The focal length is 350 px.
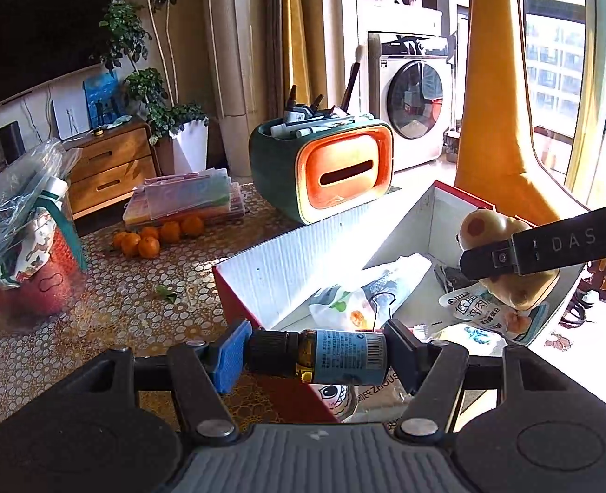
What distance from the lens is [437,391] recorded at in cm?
7.1

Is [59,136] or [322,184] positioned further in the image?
[59,136]

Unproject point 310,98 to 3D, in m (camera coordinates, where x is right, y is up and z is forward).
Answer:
(0.031, 0.720, 1.596)

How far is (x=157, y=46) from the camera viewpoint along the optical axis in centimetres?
142.3

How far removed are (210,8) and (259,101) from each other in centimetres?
55.7

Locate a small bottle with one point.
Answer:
(322, 356)

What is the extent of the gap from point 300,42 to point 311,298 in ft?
4.811

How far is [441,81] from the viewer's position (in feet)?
6.168

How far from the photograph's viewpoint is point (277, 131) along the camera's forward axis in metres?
0.457

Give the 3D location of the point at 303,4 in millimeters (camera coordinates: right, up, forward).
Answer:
(-9, 1134, 1350)

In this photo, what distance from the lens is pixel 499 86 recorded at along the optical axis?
21.83 inches

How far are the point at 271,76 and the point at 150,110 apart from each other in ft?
2.015

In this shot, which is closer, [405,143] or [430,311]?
[430,311]

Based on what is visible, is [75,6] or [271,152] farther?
[75,6]

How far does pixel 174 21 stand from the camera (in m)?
1.402

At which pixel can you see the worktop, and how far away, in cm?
(102, 303), 41.2 cm

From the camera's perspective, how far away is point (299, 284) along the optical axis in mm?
342

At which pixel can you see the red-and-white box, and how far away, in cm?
[293,257], 32.5 cm

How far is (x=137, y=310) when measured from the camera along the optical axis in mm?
399

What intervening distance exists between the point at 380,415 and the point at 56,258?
17.80 inches
